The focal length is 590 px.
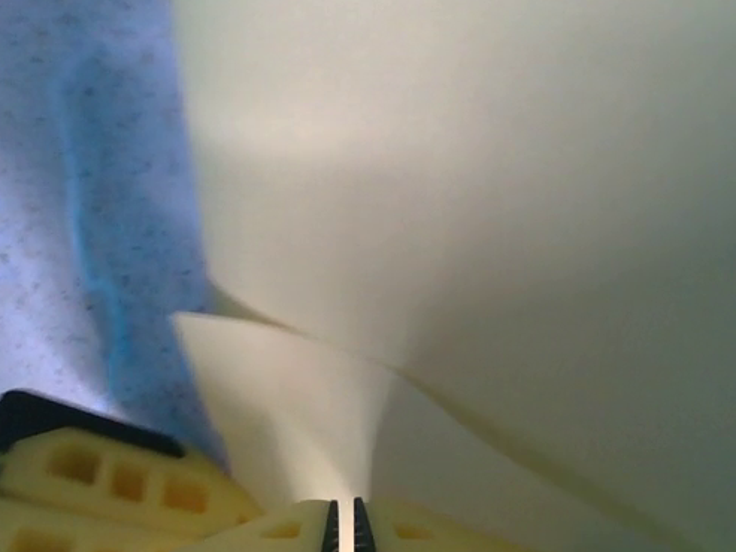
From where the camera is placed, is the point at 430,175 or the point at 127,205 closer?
the point at 430,175

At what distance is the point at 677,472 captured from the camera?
2.44 inches

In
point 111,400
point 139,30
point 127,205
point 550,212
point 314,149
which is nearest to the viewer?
point 550,212

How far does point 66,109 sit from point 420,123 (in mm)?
102

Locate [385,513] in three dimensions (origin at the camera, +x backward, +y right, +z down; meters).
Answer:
(-0.081, 0.003, 0.034)

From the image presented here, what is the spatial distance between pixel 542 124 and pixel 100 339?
0.14 m

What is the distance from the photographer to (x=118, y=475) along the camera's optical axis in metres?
0.11

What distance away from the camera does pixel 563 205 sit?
0.06m

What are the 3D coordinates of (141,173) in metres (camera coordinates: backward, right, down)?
(-0.121, -0.047, -0.021)

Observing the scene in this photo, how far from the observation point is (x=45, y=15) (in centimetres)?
12.9

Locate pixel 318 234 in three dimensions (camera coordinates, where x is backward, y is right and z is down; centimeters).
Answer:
(-8.9, -0.8, -0.6)

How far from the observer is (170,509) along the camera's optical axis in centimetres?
11.3

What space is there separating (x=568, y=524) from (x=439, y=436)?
2.0 centimetres

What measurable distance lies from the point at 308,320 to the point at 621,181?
0.05m

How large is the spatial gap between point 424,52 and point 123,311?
109mm

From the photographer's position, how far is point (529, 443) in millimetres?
73

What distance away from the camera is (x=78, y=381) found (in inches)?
7.32

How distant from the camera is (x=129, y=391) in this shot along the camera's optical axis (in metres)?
0.16

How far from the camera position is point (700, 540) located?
6.2 centimetres

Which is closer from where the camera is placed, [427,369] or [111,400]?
[427,369]

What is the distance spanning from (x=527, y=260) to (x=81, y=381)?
0.541 feet

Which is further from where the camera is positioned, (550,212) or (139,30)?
(139,30)

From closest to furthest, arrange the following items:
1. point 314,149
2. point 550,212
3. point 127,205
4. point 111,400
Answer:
point 550,212
point 314,149
point 127,205
point 111,400
